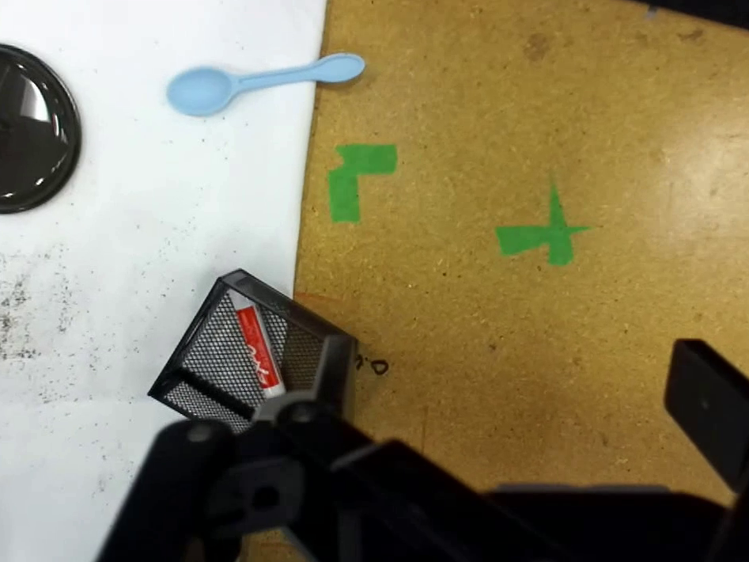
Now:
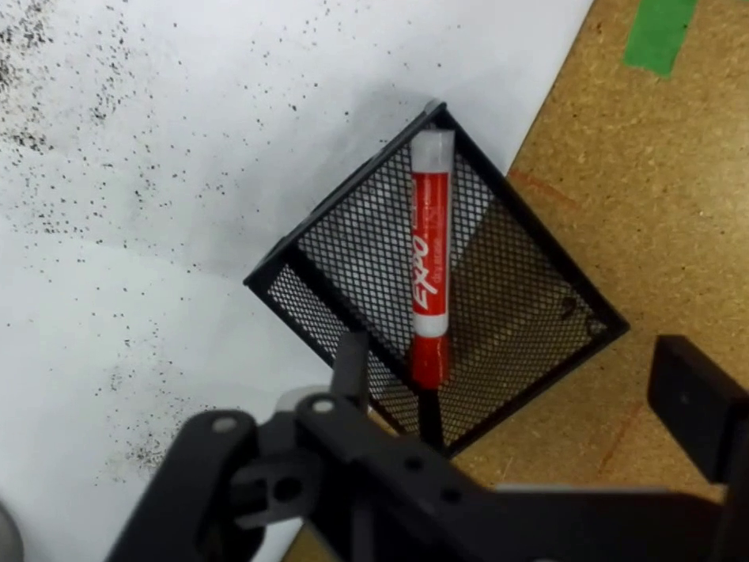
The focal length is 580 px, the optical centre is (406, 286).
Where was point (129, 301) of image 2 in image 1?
[100, 431]
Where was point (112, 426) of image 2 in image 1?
[107, 517]
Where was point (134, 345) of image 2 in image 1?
[108, 457]
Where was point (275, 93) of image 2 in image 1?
[152, 291]
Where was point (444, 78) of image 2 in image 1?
[240, 257]
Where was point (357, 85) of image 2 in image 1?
[195, 273]
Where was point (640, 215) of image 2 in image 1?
[376, 296]
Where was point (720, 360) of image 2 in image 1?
[462, 366]
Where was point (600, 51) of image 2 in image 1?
[318, 219]
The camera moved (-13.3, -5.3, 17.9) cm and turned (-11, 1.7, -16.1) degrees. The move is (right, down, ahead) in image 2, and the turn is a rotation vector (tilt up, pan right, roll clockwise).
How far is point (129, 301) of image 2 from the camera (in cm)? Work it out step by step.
Match in image 1: (100, 431)
Lens distortion: small
Without the rotation = (100, 431) rotated by (11, -1.7, 16.1) degrees = (70, 228)
Parallax in y = 228 − 301 = -73 px
Pixels from centre = 228 − 286 = -58 px
Depth = (focal length × move down − pixels from centre × move ahead) / parallax = (580 × (-5.3) − (-58) × 17.9) / (-73) = (-3074 − (-1038.2)) / (-73) = -2035.8 / (-73) = 27.9 cm
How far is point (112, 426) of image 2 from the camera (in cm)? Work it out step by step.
Match in image 1: (107, 517)
Lens distortion: small
Without the rotation = (107, 517) rotated by (11, -1.7, 16.1) degrees = (62, 310)
Parallax in y = 310 − 426 = -116 px
Pixels from centre = 310 − 286 = 24 px
Depth = (focal length × move down − pixels from centre × move ahead) / parallax = (580 × (-5.3) − 24 × 17.9) / (-116) = (-3074 − 429.6) / (-116) = -3503.6 / (-116) = 30.2 cm
